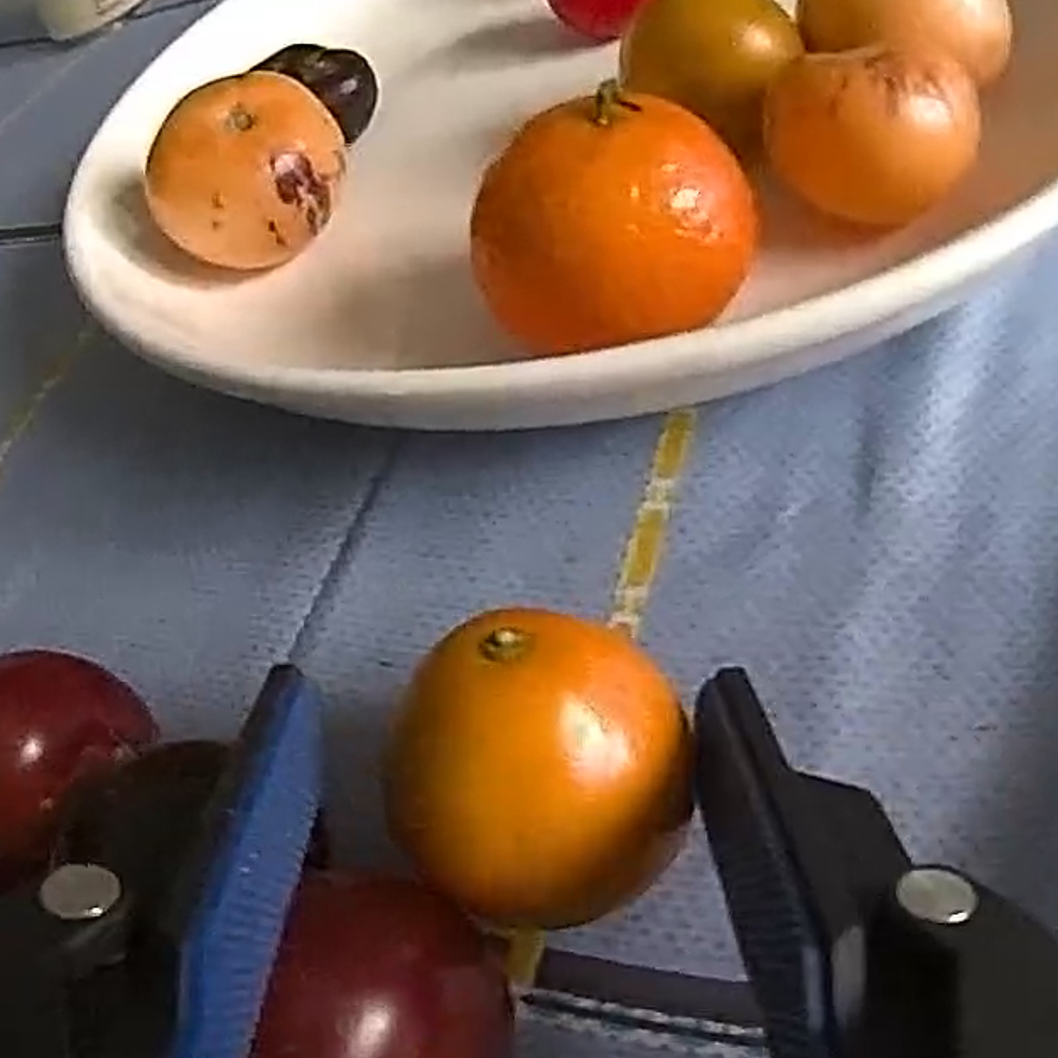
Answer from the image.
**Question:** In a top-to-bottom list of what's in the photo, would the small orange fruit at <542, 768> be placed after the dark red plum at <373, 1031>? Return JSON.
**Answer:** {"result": "no"}

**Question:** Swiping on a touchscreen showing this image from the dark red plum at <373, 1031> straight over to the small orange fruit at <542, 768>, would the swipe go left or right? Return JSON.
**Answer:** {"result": "right"}

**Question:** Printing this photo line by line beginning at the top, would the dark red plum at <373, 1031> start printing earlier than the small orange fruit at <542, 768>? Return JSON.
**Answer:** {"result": "no"}

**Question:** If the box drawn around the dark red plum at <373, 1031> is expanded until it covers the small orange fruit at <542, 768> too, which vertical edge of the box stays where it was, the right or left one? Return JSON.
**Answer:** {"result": "left"}

